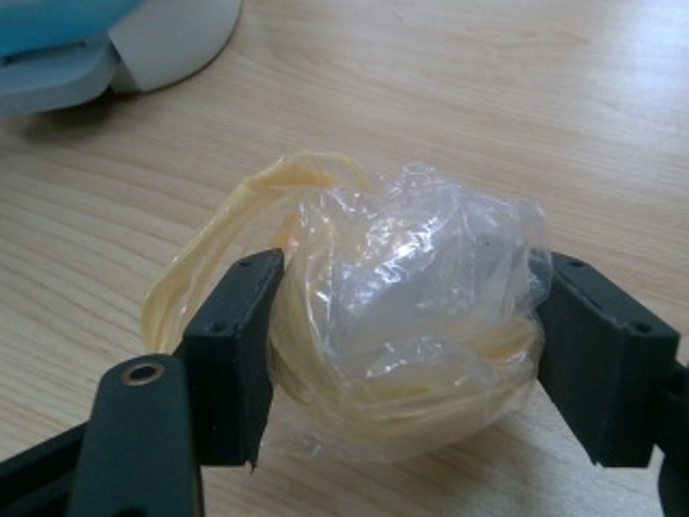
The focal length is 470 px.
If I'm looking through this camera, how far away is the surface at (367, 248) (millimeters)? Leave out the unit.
93
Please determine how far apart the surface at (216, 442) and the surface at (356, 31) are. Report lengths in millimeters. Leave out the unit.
245
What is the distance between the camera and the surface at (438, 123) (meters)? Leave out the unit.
0.199
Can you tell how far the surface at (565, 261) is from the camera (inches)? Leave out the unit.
3.5
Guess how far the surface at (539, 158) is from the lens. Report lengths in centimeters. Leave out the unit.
17.7
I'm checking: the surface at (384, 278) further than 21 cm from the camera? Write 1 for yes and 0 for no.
0
